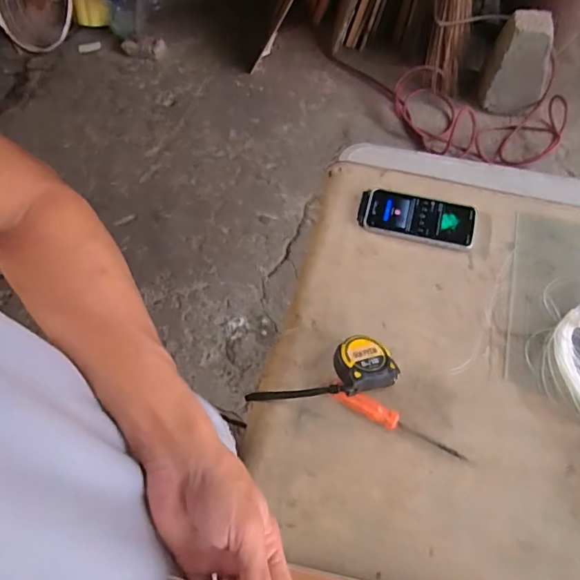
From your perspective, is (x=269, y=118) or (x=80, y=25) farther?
(x=80, y=25)

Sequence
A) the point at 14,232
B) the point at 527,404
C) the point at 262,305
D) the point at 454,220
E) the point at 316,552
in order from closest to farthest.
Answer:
1. the point at 14,232
2. the point at 316,552
3. the point at 527,404
4. the point at 454,220
5. the point at 262,305

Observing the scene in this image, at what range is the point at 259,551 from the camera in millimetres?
288

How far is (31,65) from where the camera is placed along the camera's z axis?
7.471ft

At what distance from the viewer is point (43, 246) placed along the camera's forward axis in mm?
322

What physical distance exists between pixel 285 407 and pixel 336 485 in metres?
0.107

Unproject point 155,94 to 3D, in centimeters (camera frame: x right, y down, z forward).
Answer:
(-57.7, -83.3, 206.1)

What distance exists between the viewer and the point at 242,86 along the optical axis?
79.35 inches

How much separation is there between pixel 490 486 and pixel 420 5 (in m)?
2.032

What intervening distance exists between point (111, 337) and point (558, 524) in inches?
20.41

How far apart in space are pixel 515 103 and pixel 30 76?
6.988 feet

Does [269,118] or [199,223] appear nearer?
[199,223]

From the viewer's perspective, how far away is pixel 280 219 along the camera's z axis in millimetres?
1688

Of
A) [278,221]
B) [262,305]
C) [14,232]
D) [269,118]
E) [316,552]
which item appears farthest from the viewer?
[269,118]

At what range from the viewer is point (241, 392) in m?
1.392

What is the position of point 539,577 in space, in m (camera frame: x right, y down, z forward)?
(0.264, 0.304, 0.509)

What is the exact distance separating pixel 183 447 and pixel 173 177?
5.503ft

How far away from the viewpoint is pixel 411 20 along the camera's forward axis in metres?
2.046

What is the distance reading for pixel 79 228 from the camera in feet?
1.079

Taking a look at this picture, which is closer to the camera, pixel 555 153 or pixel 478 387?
pixel 478 387

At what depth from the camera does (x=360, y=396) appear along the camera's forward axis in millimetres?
587

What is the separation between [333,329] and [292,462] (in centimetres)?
18.0

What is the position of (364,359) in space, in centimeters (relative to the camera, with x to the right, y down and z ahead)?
(9.0, 8.4, 58.5)
